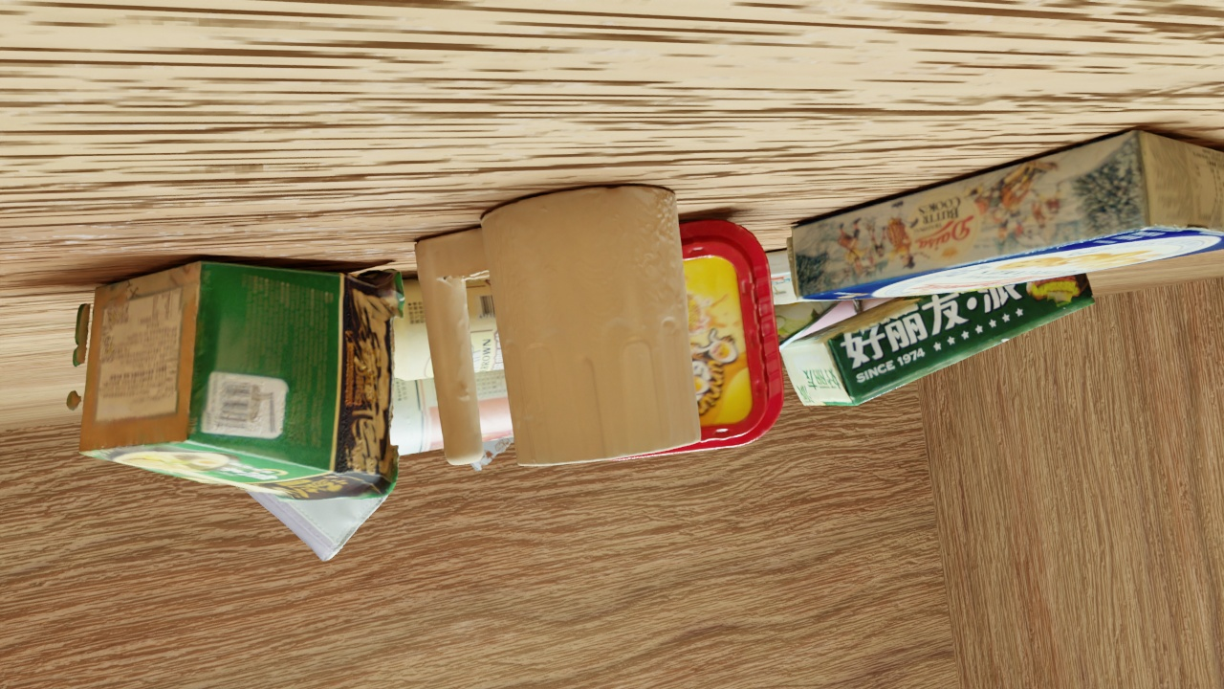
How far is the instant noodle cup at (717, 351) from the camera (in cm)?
48.2
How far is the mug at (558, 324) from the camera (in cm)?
37.7
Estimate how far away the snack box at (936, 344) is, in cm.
76.5
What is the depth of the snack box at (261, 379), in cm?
41.9
